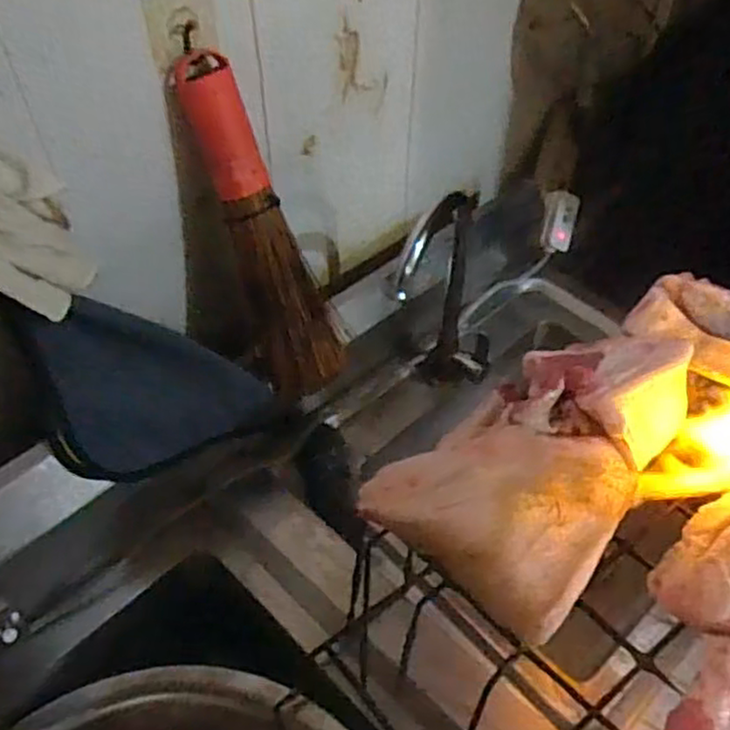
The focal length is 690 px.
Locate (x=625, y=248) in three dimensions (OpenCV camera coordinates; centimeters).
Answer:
(50.7, -22.7, 134.0)

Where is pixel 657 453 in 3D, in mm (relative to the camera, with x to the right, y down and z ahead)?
(184, 56, 434)

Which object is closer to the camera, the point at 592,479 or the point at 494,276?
the point at 592,479

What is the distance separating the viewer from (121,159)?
58.3cm

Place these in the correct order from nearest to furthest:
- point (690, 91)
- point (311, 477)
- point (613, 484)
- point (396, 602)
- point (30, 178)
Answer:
point (613, 484) < point (30, 178) < point (396, 602) < point (311, 477) < point (690, 91)

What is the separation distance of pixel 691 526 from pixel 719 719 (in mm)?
108

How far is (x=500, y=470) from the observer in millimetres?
375

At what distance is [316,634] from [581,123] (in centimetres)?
74.7

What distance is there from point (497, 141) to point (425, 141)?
14.8 centimetres

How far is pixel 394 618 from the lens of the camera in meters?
0.60

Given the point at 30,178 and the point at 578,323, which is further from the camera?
the point at 578,323

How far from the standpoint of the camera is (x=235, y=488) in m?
0.68

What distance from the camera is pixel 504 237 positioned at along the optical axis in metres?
0.93

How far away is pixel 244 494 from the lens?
68.3cm

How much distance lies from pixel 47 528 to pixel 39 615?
0.08 metres

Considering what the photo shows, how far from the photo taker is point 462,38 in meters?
0.77

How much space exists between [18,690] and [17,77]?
19.08 inches

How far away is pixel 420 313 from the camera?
2.854 ft

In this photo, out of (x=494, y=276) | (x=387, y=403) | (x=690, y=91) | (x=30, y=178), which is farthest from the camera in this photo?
(x=690, y=91)

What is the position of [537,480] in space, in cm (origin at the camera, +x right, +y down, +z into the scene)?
(9.4, 6.3, 37.7)

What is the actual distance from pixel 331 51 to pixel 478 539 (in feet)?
1.62

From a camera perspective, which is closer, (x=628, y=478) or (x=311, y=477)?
(x=628, y=478)

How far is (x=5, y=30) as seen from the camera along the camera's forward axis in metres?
0.45
